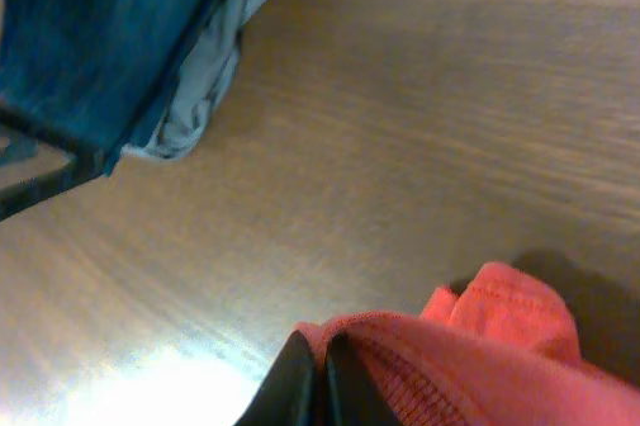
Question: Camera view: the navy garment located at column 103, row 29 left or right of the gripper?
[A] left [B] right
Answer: [A] left

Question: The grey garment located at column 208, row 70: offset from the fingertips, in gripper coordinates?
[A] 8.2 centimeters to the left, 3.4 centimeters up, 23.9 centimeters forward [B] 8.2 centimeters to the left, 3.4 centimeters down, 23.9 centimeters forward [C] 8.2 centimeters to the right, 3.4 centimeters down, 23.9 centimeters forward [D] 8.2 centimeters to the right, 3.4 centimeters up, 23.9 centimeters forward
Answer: [A] 8.2 centimeters to the left, 3.4 centimeters up, 23.9 centimeters forward

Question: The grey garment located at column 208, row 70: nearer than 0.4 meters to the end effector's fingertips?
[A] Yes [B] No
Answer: [A] Yes

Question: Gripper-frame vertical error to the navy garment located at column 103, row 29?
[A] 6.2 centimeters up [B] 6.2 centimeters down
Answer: [A] 6.2 centimeters up

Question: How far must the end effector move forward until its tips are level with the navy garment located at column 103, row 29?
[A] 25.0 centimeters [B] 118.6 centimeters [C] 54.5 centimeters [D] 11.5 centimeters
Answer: [A] 25.0 centimeters

